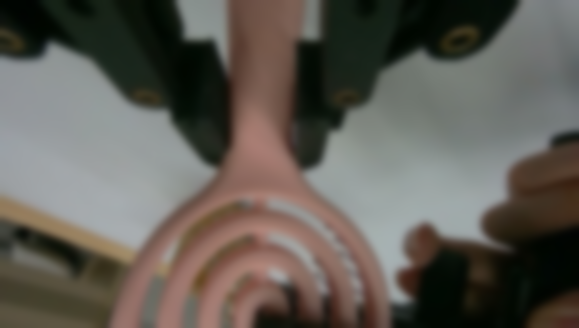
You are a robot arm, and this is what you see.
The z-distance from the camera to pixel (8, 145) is 25.2 cm.
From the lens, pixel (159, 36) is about 6.6 cm away.
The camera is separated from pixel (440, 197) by 29.9 cm.
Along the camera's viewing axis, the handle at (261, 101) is 8.7 cm out.
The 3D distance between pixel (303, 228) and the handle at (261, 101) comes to 3.9 cm.
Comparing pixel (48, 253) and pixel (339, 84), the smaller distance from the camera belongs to pixel (339, 84).
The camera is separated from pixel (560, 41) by 18.2 cm.
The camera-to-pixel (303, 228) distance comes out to 8.5 cm.
